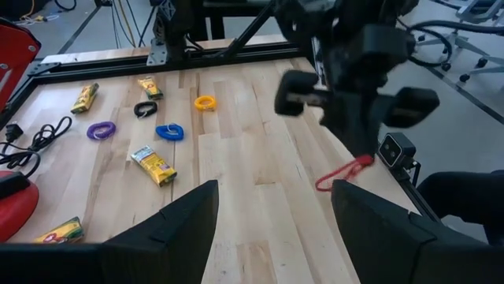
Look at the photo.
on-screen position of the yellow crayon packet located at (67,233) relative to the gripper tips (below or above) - Below
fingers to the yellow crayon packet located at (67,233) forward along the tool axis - 176 millimeters
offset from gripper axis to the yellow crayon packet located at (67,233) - Left by 258 millimeters, then down by 168 millimeters
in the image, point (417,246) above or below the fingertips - Below
